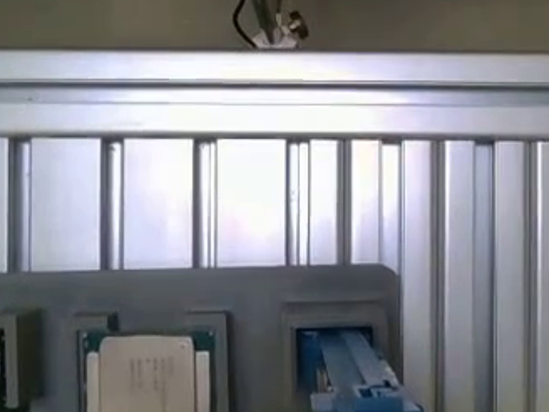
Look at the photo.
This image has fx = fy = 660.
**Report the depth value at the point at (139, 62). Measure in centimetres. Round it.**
29 cm

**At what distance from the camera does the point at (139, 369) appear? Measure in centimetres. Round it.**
26 cm

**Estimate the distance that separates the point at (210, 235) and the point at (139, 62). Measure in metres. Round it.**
0.08 m

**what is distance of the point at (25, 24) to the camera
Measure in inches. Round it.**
46 in

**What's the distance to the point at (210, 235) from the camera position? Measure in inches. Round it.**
11 in

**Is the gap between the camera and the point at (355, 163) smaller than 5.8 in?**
no

